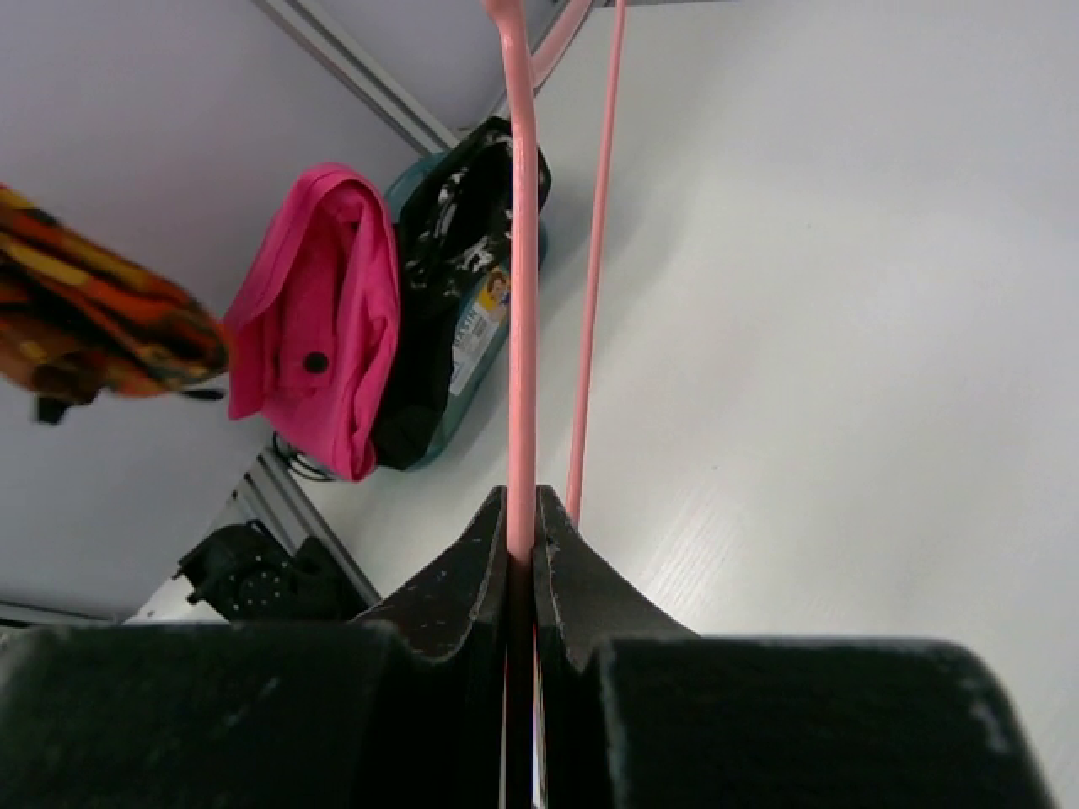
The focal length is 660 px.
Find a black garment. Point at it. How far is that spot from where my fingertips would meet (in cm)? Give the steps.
Where the fingertips would meet: pixel (522, 500), depth ≈ 14.9 cm
Black garment: pixel (459, 214), depth ≈ 58.7 cm
Forward = object depth - fingertip depth = 58.7 - 14.9 = 43.8 cm
Right of the fingertips ≈ -6.7 cm
Down from the fingertips ≈ -19.4 cm
Distance = √(forward² + right² + down²) = √(43.8² + (-6.7)² + (-19.4)²) = 48.4 cm
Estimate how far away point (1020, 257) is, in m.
0.413
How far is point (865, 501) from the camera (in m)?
0.410
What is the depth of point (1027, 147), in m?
0.439
